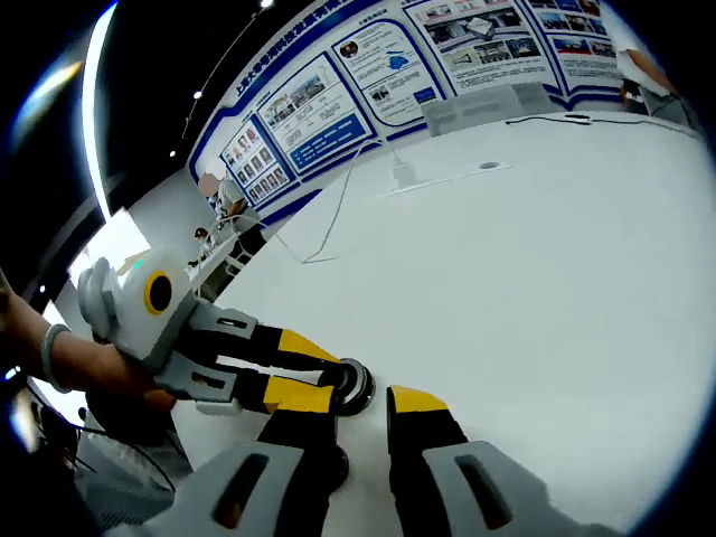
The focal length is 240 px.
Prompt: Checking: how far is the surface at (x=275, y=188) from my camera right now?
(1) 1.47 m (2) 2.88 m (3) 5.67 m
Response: 2

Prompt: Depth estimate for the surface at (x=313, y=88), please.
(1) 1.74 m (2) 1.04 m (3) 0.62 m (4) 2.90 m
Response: 1

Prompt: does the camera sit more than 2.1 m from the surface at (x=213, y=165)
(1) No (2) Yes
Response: 2

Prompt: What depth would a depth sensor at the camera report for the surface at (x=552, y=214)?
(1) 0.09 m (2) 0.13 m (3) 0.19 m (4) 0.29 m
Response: 3

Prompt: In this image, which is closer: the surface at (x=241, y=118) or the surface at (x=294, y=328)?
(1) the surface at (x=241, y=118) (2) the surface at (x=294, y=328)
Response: 2

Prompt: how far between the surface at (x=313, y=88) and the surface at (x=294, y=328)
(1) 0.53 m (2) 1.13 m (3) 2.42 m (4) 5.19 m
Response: 3

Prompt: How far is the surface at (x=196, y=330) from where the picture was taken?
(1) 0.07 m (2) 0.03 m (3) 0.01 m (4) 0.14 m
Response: 4

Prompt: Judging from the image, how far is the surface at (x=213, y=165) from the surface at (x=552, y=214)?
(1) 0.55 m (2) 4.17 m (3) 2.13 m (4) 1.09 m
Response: 2

